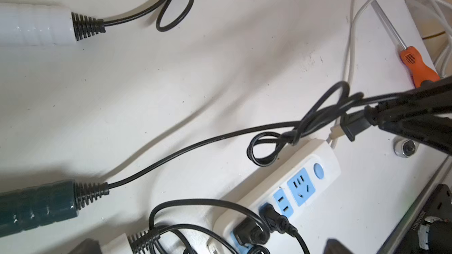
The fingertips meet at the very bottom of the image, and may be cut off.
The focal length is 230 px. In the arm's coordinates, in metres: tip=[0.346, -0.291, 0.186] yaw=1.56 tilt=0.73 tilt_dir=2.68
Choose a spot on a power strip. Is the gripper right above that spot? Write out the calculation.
Power strip: at (303, 177)
Going straight down, the gripper lands at: (156, 198)
Error right in the picture ≈ 0.176 m
Error up in the picture ≈ 0.018 m
Picture right, in the arm's axes = (cos(yaw), sin(yaw)) = (cos(1.56), sin(1.56)) = (0.011, 1.000)
Picture up, in the arm's axes = (-sin(yaw), cos(yaw)) = (-1.000, 0.011)
Move = error right · picture right + error up · picture up = 0.176 · (0.011, 1.000) + 0.018 · (-1.000, 0.011) = (-0.016, 0.176) m
Target = tip + move = (0.346, -0.291) + (-0.016, 0.176) = (0.330, -0.115) m
Distance to move = √((-0.016)² + 0.176²) = 0.177 m
Lined up (within 0.02 m)? 0.177 ≥ 0.02, so no
